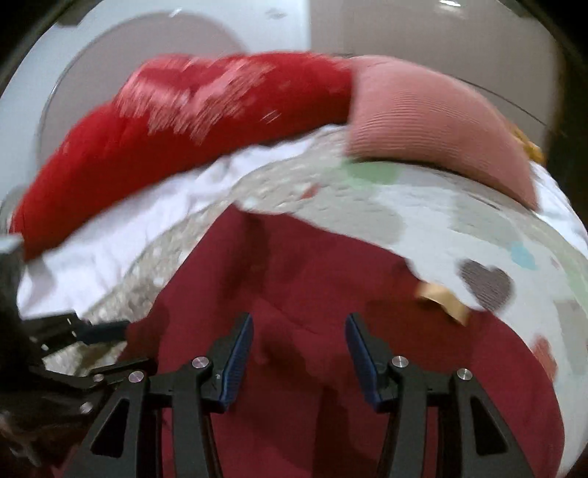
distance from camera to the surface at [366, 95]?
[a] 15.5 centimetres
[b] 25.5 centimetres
[b]
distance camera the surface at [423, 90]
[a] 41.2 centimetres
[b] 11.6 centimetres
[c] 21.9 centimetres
[c]
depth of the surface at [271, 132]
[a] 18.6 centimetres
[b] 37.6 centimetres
[b]
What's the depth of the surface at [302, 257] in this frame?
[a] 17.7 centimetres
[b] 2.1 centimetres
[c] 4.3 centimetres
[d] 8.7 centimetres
[a]
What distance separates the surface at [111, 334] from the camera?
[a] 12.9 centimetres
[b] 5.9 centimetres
[a]
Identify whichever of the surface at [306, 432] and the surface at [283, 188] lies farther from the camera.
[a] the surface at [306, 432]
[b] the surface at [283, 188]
[b]
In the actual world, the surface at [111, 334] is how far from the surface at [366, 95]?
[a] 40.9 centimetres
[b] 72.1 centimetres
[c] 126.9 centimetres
[a]
